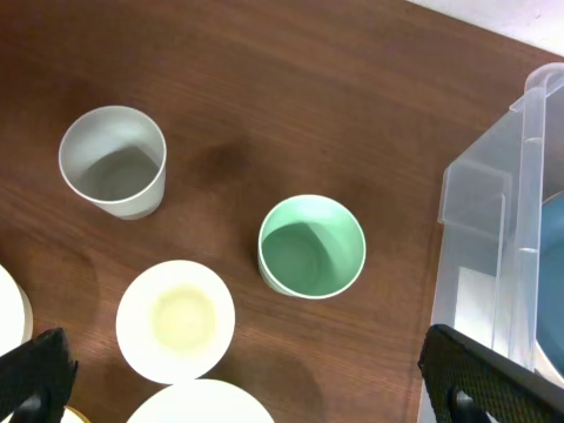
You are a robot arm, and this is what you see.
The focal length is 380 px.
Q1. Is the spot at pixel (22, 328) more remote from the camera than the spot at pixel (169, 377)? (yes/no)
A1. Yes

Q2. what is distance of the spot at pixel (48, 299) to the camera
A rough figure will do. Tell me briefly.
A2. About 31 centimetres.

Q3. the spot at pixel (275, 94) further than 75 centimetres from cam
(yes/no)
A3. No

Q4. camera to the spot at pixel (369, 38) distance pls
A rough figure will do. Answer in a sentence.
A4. It's about 46 centimetres away.

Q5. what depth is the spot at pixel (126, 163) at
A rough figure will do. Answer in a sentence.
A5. I'd estimate 34 centimetres.

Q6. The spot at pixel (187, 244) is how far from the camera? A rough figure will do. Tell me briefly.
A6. Depth: 34 centimetres.

